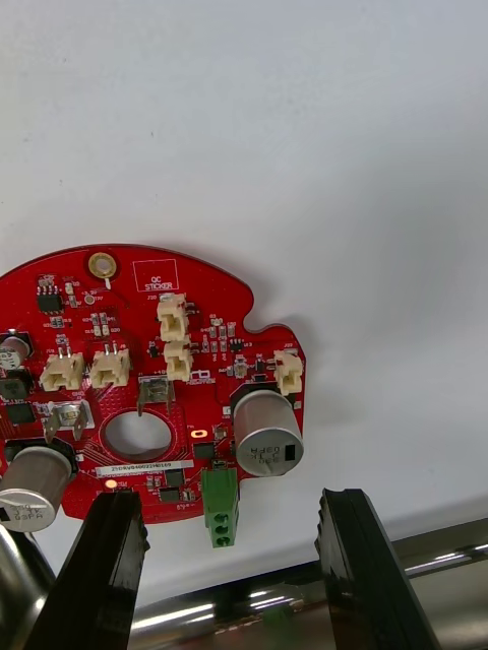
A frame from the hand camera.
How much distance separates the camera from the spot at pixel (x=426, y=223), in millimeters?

103

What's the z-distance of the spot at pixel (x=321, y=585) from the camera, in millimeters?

131

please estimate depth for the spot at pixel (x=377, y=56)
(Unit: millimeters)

91

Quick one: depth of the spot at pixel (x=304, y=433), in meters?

0.119

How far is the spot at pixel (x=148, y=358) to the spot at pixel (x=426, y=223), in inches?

3.1

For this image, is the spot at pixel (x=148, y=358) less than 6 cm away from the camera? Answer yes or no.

No

